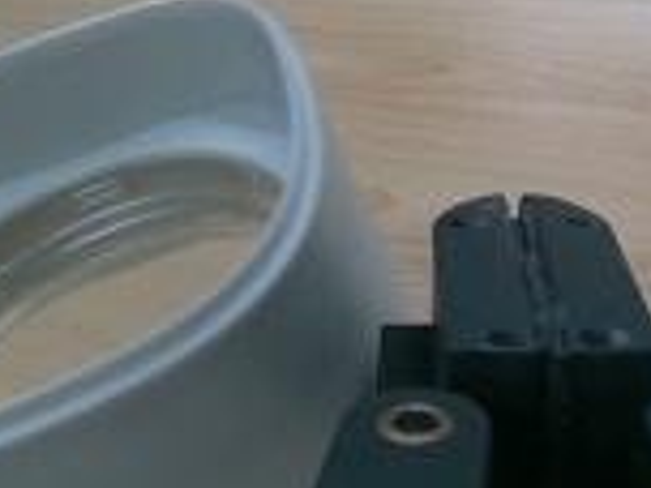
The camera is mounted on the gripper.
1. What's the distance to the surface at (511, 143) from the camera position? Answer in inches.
10.1 inches or so.
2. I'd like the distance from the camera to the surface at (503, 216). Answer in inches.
About 4.5 inches from the camera.
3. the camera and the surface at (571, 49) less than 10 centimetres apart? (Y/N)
N
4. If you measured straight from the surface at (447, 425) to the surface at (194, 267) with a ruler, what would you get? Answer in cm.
Somewhere around 20.7 centimetres.
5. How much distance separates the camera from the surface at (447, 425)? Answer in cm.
The surface at (447, 425) sits about 7.2 centimetres away.
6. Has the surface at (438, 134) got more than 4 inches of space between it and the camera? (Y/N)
Y
